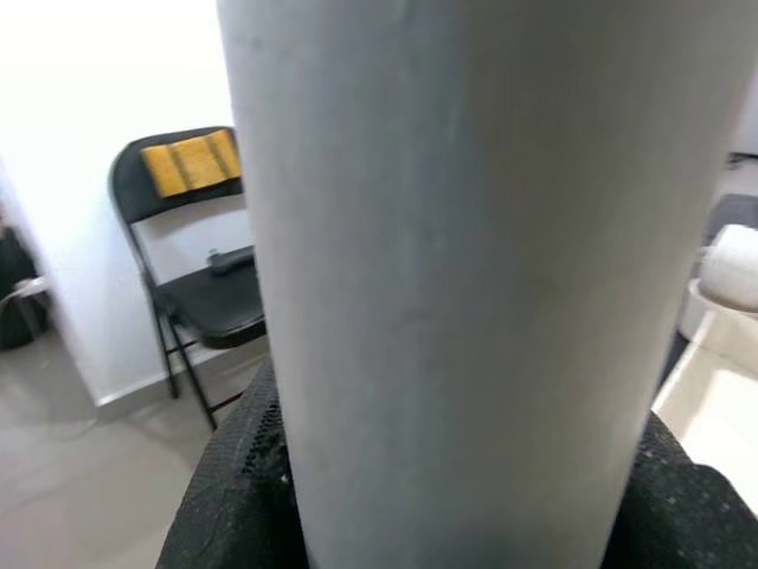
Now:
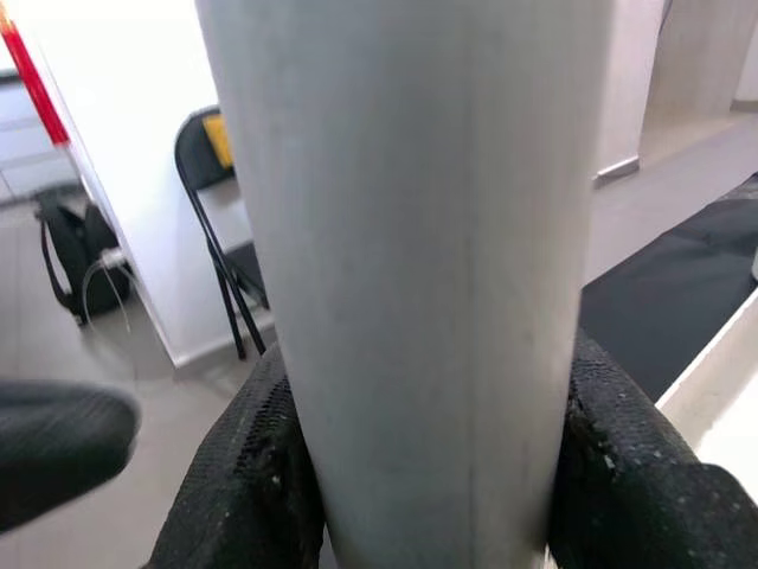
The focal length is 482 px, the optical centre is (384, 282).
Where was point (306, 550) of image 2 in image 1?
on the gripper
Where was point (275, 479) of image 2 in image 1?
on the gripper
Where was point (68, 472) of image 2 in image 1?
out of view
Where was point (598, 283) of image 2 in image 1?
hidden
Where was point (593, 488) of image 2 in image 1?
on the gripper
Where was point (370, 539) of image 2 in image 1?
out of view
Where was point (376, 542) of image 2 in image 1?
out of view
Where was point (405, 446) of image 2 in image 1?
out of view
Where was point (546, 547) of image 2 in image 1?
out of view
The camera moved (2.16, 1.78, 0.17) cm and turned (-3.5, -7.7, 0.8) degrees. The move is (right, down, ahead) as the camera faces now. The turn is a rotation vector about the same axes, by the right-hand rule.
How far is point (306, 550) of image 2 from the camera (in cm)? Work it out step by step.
Same point in image 1: it moves with the camera, so can't triangulate
Estimated depth ≈ 6.5 cm
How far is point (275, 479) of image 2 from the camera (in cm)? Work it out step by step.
Same point in image 1: it moves with the camera, so can't triangulate
Estimated depth ≈ 5.9 cm
